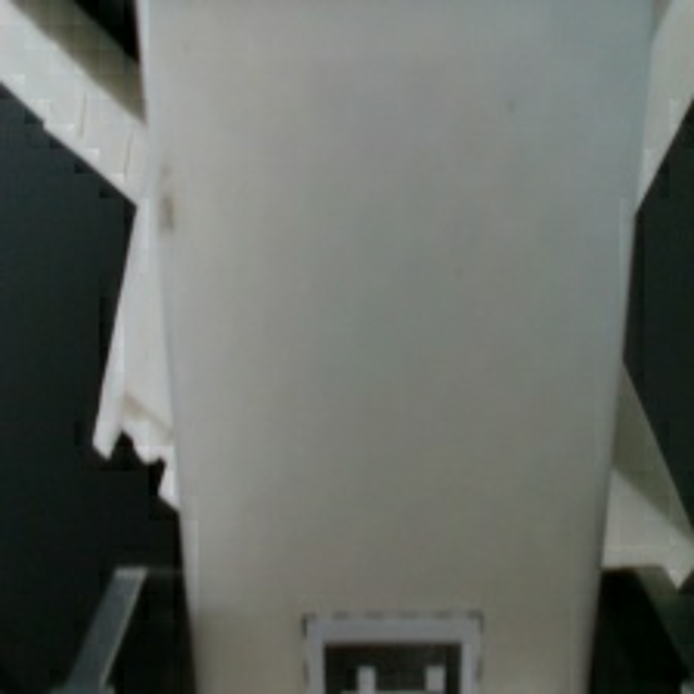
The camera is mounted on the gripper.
Please report the distance between the lens and the spot at (97, 97). Measure in millimetres. Tell me briefly.
203 mm from the camera.
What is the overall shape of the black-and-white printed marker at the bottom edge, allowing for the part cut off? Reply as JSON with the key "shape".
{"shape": "square"}
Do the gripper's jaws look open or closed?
The gripper looks open, with its jaws spread apart.
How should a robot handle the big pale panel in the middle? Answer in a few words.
Grip both side edges gently
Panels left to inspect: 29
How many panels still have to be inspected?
There are 29 panels left to inspect.
